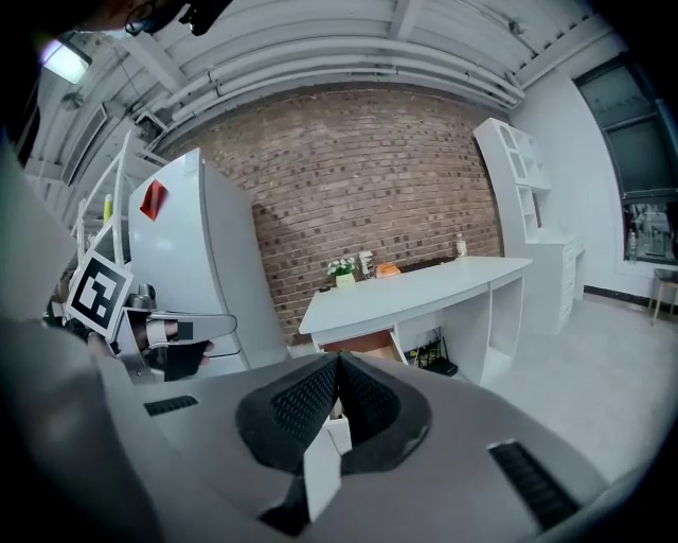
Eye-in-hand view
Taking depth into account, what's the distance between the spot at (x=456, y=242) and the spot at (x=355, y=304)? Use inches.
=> Approximately 41.7 in.
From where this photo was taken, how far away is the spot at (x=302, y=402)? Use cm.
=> Approximately 6.7 cm.
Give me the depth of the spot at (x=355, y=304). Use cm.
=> Approximately 65.0 cm.
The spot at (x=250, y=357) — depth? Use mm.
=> Approximately 577 mm.
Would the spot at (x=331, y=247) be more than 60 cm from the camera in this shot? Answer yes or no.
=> Yes.
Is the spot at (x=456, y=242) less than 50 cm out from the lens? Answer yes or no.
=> No.
